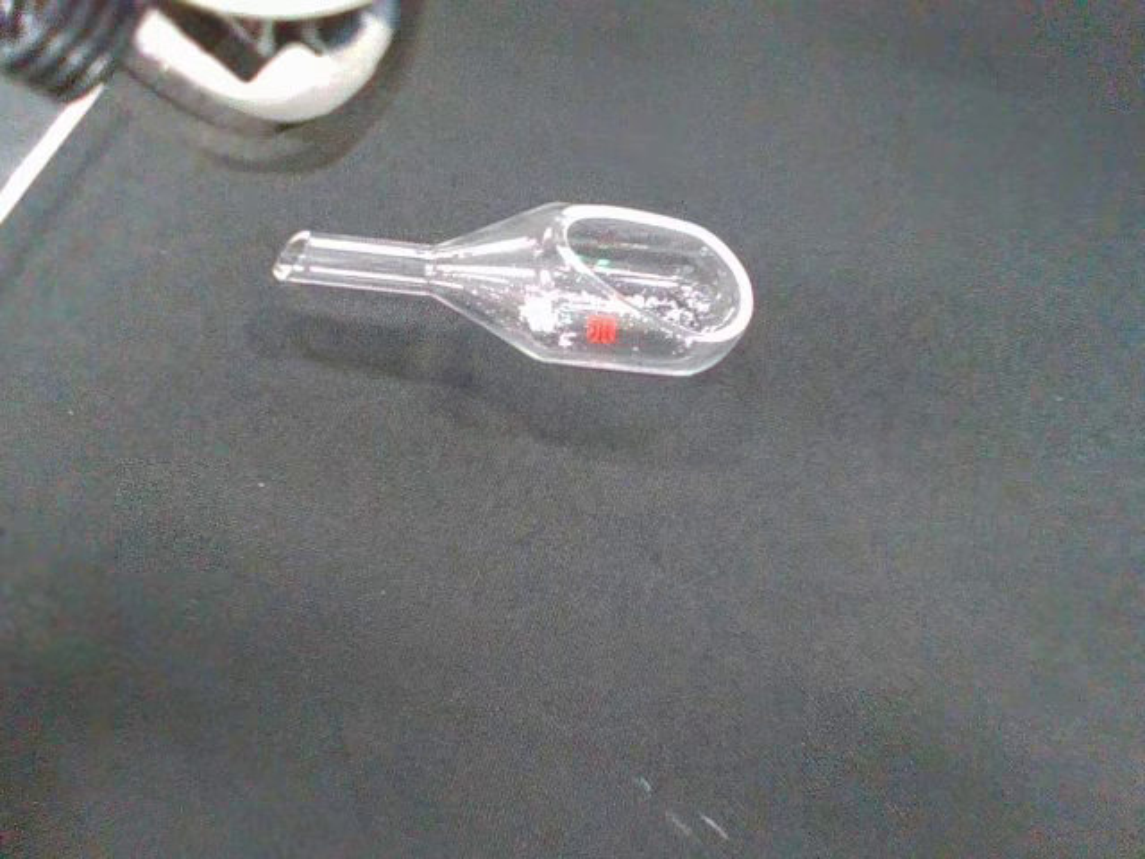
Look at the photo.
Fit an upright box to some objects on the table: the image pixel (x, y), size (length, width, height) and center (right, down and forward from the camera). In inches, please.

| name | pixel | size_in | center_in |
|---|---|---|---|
| clear glass weighing funnel | [598, 287] | [4.1, 1.1, 1.1] | [-0.5, -1.3, 9.6] |

